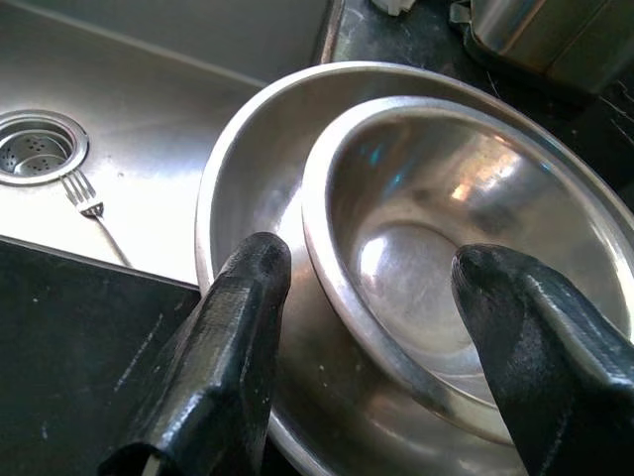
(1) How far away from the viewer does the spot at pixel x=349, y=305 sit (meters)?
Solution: Around 0.093 m.
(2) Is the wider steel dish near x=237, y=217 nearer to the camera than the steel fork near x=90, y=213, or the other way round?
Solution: The wider steel dish.
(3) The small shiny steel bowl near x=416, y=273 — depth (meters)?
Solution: Around 0.157 m.
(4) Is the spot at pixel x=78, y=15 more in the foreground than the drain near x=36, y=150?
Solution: No.
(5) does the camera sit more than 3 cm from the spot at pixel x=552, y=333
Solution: Yes.
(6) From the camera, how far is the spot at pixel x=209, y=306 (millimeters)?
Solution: Around 67 mm.
